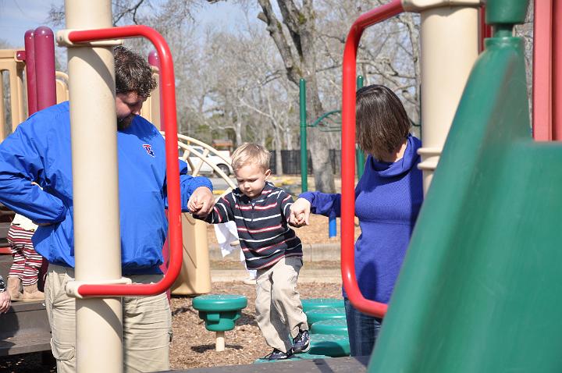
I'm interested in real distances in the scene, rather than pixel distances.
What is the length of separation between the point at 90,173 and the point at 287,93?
160ft

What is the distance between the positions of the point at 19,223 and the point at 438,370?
3.97 m

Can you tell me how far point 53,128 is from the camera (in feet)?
8.73

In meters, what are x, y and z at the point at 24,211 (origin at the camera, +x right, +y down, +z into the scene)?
(-0.91, 0.09, 2.72)

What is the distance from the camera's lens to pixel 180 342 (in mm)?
5965

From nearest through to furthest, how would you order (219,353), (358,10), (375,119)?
(375,119)
(219,353)
(358,10)

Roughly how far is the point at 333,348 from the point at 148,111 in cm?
317

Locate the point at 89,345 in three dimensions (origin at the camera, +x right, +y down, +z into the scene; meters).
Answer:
(-0.53, 0.44, 2.12)

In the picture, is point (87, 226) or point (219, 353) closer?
point (87, 226)

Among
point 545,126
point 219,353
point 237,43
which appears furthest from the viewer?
point 237,43

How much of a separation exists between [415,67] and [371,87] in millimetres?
21643

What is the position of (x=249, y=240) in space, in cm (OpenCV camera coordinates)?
(-17, 30, 419)

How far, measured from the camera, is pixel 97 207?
6.85 ft

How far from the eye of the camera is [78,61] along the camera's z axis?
2090mm

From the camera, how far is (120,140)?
109 inches

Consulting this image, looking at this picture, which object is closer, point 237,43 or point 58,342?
point 58,342

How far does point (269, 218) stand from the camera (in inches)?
161

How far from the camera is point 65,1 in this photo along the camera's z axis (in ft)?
6.86

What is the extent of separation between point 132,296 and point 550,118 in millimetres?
1221

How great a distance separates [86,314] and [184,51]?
45.5m

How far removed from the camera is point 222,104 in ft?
193

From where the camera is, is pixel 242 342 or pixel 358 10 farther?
pixel 358 10

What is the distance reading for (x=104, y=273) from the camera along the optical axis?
2.10 meters
